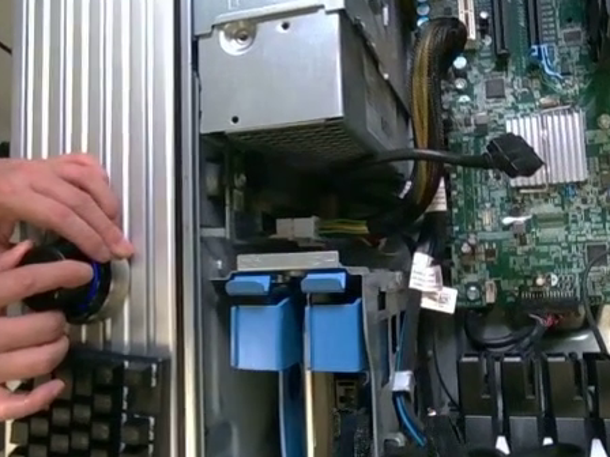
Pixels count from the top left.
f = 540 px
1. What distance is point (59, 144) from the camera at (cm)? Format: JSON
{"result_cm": 46.7}
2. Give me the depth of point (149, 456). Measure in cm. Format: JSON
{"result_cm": 38.7}
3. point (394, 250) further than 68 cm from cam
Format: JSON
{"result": false}
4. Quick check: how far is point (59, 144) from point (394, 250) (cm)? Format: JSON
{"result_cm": 31.2}
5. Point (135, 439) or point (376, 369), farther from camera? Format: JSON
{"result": "point (135, 439)"}
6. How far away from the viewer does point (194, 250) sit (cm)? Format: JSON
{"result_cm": 22.0}
